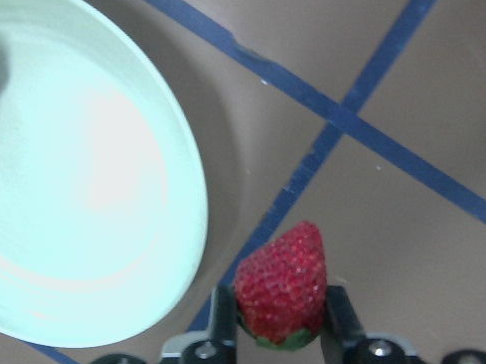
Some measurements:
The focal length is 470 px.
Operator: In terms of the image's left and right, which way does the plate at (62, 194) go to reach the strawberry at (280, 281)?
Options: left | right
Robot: right
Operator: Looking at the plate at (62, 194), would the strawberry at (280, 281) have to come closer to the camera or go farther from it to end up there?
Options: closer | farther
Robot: farther
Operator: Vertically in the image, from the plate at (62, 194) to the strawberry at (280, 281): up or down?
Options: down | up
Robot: down
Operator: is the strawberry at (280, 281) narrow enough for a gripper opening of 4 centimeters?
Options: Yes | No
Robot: Yes
